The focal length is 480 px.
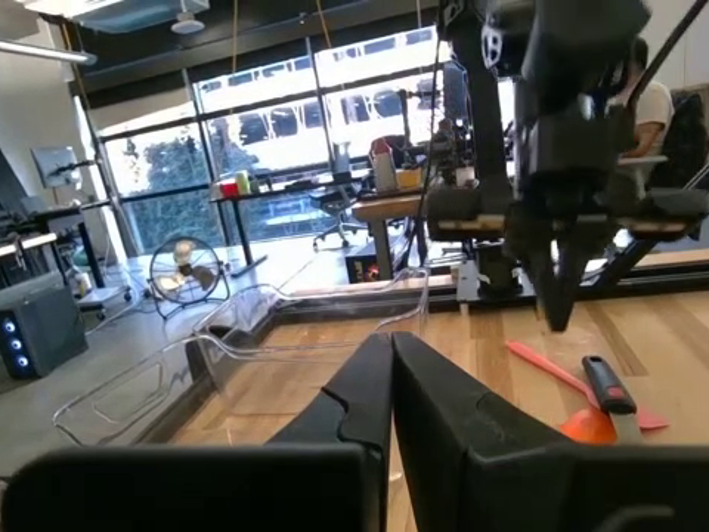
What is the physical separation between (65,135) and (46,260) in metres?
1.586

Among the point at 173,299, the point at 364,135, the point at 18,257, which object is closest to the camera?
the point at 18,257

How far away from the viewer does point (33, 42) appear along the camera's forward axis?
13.662ft

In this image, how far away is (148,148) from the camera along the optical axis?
4737mm

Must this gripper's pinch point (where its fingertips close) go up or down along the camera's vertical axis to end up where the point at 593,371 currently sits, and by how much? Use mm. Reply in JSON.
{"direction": "down", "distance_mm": 84}

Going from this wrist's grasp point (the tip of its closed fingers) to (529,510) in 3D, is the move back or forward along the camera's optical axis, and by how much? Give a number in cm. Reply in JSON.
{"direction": "back", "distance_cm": 6.6}

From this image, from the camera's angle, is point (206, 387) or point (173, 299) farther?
point (173, 299)

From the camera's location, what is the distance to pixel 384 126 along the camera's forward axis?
13.663 ft

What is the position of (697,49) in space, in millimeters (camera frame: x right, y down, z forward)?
(2587, -1632, 3627)

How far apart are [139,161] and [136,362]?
8.496ft

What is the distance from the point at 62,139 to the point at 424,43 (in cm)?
343.1

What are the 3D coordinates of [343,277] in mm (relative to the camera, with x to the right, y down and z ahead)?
(-86, 82, 3571)

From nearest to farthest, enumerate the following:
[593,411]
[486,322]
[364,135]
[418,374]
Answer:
[418,374]
[593,411]
[486,322]
[364,135]

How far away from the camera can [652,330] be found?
0.559 metres

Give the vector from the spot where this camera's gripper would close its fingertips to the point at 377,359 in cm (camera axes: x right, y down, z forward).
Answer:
(-0.4, -0.3, -2.1)

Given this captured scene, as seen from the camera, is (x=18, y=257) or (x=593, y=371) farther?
(x=18, y=257)

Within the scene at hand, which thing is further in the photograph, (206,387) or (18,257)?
(18,257)

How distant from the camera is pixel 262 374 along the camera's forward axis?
620 millimetres

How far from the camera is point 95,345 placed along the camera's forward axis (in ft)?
11.150

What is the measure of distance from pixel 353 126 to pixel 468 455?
4.368 meters

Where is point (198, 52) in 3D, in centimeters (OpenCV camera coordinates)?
(-142.5, -194.7, 433.8)

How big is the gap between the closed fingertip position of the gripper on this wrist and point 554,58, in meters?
0.274

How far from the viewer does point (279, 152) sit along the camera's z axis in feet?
14.743

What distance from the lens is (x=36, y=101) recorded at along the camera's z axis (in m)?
4.255

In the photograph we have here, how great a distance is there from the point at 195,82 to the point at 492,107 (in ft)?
14.629

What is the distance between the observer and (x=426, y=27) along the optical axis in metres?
3.940

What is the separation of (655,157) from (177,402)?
2664mm
